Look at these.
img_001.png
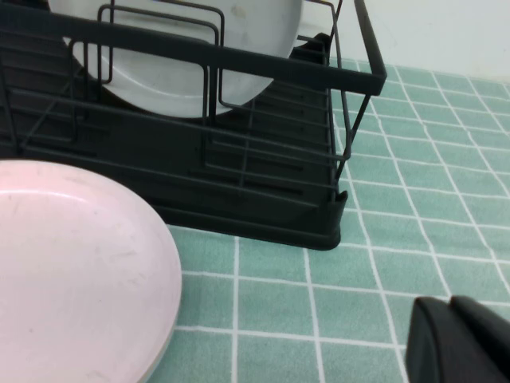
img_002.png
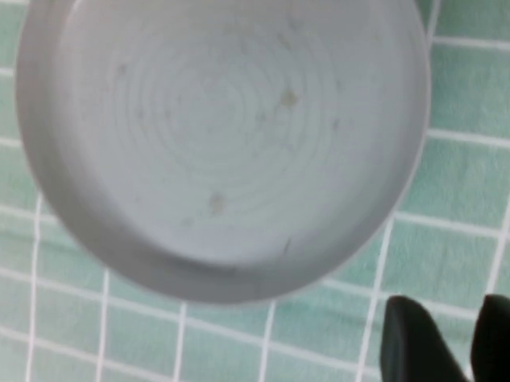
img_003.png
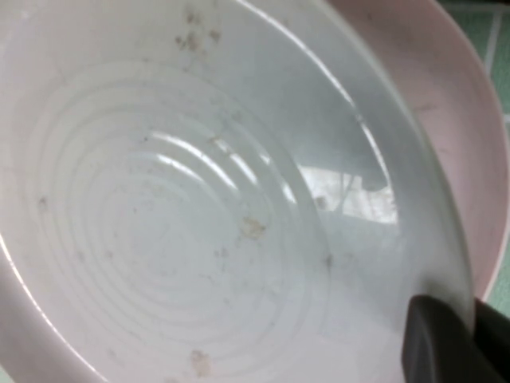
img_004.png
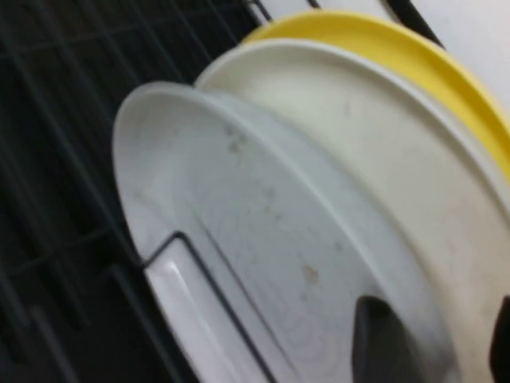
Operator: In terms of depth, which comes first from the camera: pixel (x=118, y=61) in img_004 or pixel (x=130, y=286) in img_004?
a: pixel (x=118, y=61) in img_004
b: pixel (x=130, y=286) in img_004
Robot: b
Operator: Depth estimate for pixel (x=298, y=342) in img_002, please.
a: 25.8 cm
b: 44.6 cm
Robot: a
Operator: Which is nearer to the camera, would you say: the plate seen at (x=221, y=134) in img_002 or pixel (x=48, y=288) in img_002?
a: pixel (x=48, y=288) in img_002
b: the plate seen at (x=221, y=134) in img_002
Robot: b
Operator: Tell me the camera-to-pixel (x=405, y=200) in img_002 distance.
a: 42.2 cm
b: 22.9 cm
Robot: b
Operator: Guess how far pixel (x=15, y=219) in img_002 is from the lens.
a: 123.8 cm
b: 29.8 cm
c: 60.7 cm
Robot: b
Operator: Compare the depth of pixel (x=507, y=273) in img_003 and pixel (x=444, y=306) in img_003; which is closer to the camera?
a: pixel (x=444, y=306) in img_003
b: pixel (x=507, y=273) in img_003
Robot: a
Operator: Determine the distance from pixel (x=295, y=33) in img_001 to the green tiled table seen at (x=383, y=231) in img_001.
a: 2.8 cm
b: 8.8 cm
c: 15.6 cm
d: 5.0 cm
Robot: c
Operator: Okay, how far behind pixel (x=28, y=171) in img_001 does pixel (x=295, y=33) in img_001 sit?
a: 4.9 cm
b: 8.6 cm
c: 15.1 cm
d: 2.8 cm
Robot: a
